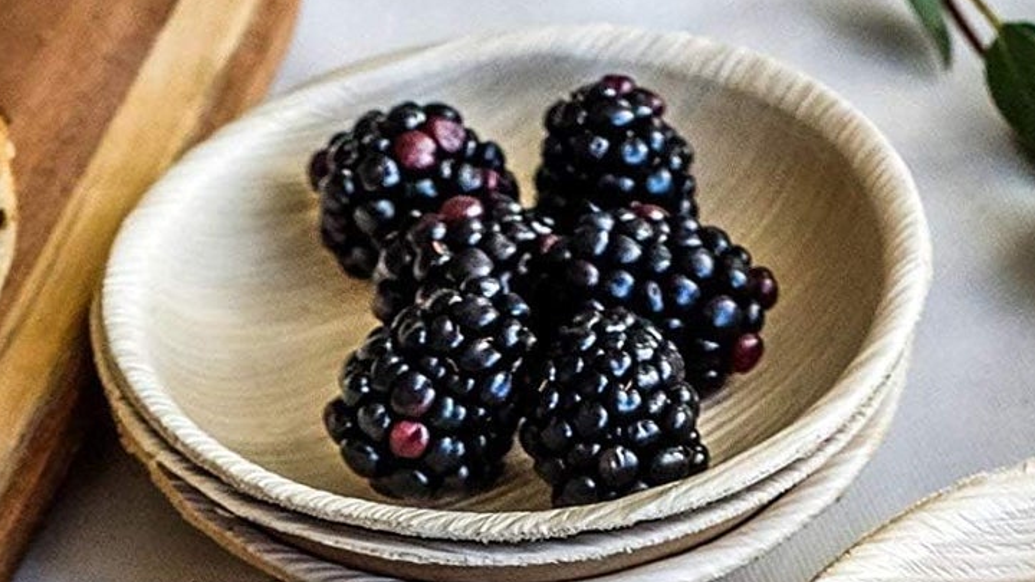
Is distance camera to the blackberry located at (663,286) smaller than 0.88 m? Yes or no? yes
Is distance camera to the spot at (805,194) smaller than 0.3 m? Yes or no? no
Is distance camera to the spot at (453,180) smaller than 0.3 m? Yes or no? no
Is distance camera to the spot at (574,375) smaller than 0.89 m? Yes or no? yes
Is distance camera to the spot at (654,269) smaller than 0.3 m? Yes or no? no
